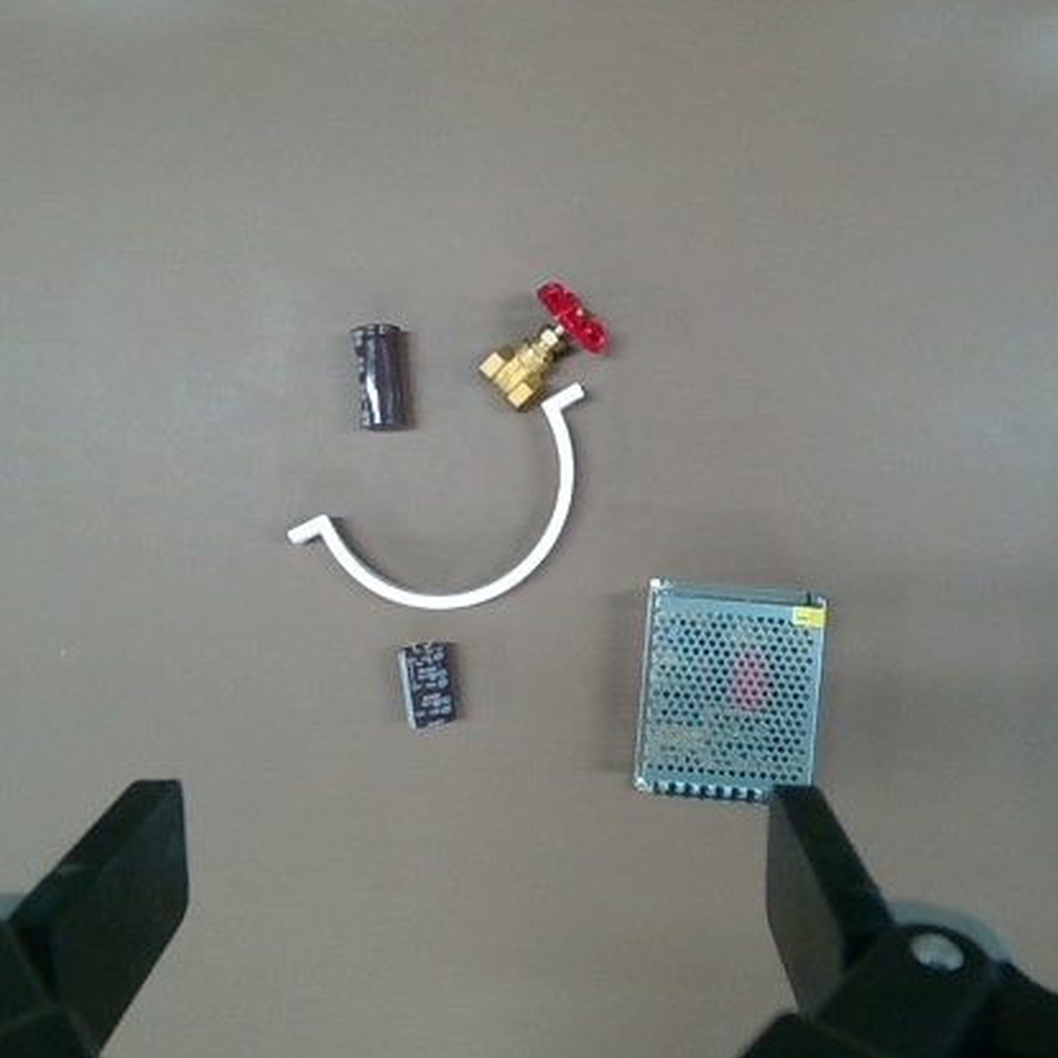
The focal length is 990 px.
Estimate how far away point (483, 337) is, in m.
0.62
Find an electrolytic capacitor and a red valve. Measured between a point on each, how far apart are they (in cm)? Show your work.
Electrolytic capacitor: pixel (381, 345), depth ≈ 60.1 cm
Red valve: pixel (577, 325), depth ≈ 57.9 cm
Offset across the image ≈ 11.9 cm
Depth offset = 60.1 - 57.9 = 2.2 cm
Distance = √(offset across the image² + depth offset²) = √(11.9² + 2.2²) = 12.1 cm
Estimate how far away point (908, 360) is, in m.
0.61
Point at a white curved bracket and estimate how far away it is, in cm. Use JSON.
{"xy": [317, 529], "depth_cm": 59.6}
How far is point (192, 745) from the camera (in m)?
0.62
